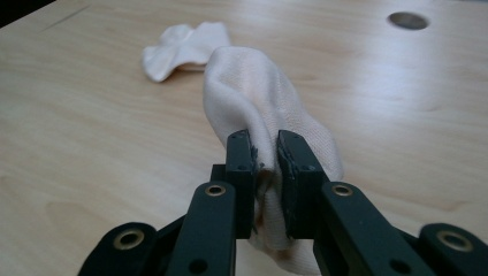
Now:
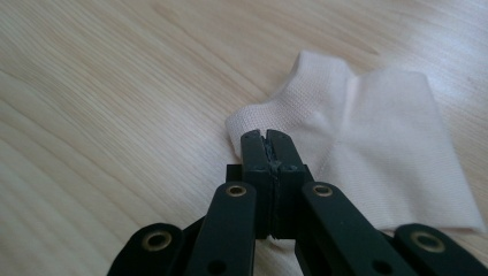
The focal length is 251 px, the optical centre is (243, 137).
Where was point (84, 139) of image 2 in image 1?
[76, 73]
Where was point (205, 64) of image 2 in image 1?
[131, 42]
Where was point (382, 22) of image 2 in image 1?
[217, 14]
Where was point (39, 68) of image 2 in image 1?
[51, 56]
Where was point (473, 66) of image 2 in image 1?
[255, 22]
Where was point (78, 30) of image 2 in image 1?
[68, 41]
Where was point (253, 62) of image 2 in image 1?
[153, 37]
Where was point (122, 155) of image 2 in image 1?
[93, 75]
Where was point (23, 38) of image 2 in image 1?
[41, 48]
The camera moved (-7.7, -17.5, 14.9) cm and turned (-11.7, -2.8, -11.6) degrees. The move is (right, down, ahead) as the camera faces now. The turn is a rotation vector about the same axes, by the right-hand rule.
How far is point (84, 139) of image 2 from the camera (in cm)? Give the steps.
Same point in image 1: (76, 73)
Lens distortion: small
With the camera's turn undone = (76, 73) rotated by (11.7, 2.8, 11.6) degrees = (101, -16)
Shift in y = -16 − 139 = -155 px
Pixels from centre = -16 − 137 = -153 px
Depth = (focal length × move down − pixels from centre × move ahead) / shift = (251 × (-17.5) − (-153) × 14.9) / (-155) = (-4392.5 − (-2279.7)) / (-155) = -2112.8 / (-155) = 13.6 cm
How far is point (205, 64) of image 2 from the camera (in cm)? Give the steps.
Same point in image 1: (131, 42)
Lens distortion: small
With the camera's turn undone = (131, 42) rotated by (11.7, 2.8, 11.6) degrees = (162, -42)
Shift in y = -42 − 64 = -106 px
Pixels from centre = -42 − 137 = -179 px
Depth = (focal length × move down − pixels from centre × move ahead) / shift = (251 × (-17.5) − (-179) × 14.9) / (-106) = (-4392.5 − (-2667.1)) / (-106) = -1725.4 / (-106) = 16.3 cm
